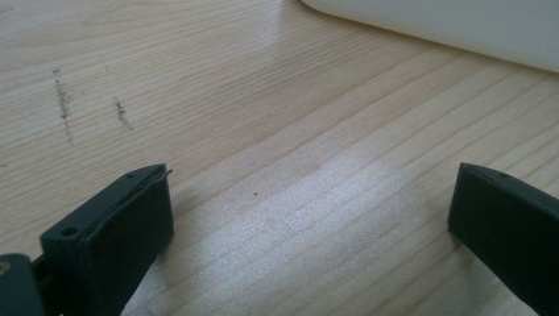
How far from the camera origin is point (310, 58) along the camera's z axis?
13.1cm

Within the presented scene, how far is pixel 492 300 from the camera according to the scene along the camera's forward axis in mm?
88

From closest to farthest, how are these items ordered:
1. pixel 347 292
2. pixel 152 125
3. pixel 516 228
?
pixel 516 228 → pixel 347 292 → pixel 152 125

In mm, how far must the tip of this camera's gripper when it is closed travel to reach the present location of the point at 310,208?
17

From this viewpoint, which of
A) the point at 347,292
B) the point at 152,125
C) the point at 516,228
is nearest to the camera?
the point at 516,228

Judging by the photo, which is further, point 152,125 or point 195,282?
point 152,125

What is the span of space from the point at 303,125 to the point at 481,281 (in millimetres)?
80

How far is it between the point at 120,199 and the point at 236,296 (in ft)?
0.156

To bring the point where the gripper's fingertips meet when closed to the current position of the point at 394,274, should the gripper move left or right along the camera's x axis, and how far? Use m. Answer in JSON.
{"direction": "right", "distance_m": 0.027}

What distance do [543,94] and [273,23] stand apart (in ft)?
0.407

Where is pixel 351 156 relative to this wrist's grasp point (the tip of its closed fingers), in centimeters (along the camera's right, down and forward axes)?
(1.8, -0.8, -0.4)

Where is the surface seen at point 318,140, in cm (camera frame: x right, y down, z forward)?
(1.5, -0.7, 11.2)

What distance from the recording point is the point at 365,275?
0.091m

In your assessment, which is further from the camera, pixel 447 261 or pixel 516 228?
pixel 447 261

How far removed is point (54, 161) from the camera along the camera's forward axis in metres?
0.109

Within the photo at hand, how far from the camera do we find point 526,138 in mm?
112

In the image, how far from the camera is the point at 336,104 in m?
0.120

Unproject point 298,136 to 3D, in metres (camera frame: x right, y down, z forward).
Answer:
(0.007, -0.009, 0.113)

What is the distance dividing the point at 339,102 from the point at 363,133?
0.057 feet

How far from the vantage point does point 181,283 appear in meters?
0.091

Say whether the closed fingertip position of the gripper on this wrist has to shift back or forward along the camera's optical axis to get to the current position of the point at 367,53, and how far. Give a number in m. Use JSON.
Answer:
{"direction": "forward", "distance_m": 0.019}

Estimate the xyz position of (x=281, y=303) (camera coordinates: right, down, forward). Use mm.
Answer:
(0, 45, 88)

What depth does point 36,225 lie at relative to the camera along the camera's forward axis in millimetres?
98

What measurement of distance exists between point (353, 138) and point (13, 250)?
0.410 feet

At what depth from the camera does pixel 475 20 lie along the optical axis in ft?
0.465

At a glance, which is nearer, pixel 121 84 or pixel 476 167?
pixel 476 167

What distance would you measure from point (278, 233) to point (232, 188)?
0.92 inches
